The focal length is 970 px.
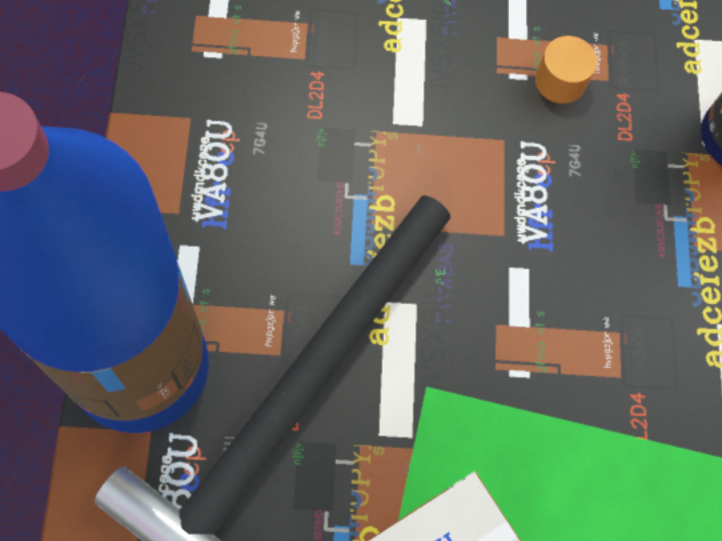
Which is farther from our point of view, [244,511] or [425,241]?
[425,241]

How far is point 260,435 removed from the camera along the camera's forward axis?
57.9 cm

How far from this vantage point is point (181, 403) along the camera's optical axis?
582 mm

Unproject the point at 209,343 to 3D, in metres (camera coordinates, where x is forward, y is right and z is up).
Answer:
(0.623, -0.097, -0.047)

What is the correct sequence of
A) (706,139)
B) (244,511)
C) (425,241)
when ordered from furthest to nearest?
1. (706,139)
2. (425,241)
3. (244,511)

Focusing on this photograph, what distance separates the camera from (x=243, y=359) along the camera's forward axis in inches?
24.44

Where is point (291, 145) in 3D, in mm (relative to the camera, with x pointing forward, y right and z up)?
(675, -49, 87)

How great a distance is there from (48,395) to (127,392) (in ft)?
3.637

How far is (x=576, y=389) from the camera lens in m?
0.626

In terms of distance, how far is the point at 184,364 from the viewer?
0.536 meters

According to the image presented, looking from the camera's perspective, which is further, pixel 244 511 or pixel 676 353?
pixel 676 353

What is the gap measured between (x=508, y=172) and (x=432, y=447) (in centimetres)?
20.0

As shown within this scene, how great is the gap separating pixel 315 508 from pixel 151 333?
7.63 inches

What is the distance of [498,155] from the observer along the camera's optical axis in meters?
0.681

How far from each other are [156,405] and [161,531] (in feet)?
0.239

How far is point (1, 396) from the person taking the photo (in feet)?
5.030

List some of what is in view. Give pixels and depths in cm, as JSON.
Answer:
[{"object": "cylinder", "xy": [565, 69], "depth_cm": 67.4}, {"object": "hammer", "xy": [267, 424], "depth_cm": 58.2}, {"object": "bottle", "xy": [72, 263], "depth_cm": 36.8}]

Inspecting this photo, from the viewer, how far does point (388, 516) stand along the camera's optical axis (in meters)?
0.592
